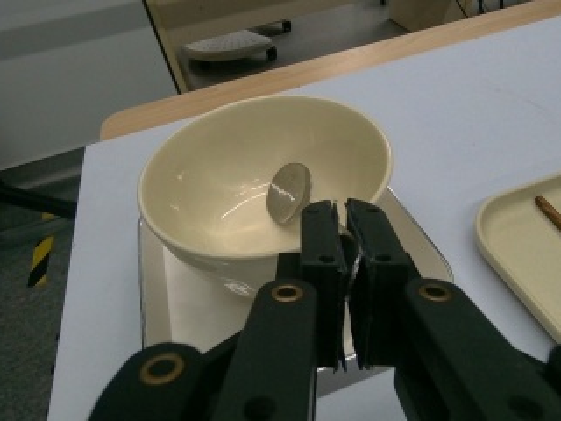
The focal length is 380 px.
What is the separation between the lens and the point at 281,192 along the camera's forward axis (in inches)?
9.23

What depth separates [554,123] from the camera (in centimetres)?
27.2

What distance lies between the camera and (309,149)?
9.06 inches

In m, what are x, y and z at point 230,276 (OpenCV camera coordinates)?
(-0.020, 0.027, 0.158)

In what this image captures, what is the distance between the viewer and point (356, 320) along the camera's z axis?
0.085 meters

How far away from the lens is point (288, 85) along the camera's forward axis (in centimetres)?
41.6

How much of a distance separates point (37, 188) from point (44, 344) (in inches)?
26.34

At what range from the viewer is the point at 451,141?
0.276 m

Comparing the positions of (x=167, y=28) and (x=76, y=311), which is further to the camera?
(x=167, y=28)

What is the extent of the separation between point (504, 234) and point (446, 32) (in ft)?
1.144

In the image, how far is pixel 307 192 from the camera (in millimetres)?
229

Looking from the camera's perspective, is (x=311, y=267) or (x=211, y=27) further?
(x=211, y=27)

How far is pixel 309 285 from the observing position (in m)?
0.073

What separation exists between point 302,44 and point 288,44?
7.2cm

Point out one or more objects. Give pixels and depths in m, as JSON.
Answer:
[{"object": "spoon", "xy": [290, 192], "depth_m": 0.231}]

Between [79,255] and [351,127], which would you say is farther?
[79,255]

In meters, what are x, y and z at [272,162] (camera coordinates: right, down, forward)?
(-0.005, -0.030, 0.239)

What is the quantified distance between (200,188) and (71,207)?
1.145 m
